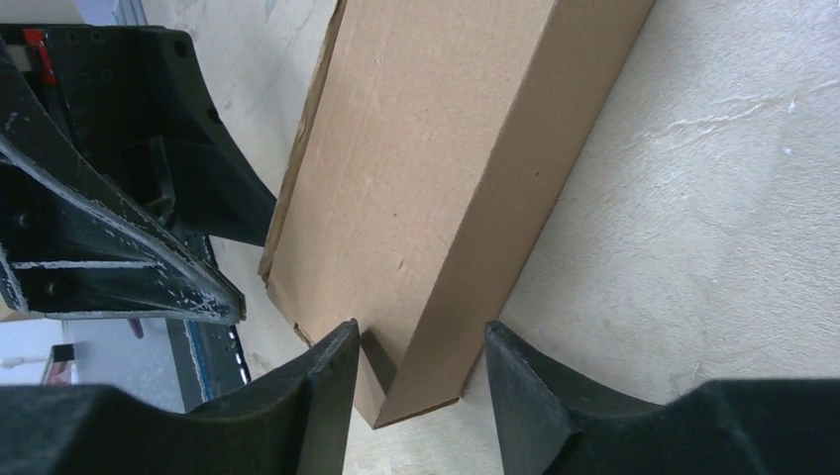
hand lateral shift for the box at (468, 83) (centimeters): right 1.4
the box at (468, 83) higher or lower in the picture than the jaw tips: higher
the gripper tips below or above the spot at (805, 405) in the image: above
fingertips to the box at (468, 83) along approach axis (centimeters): 3.9
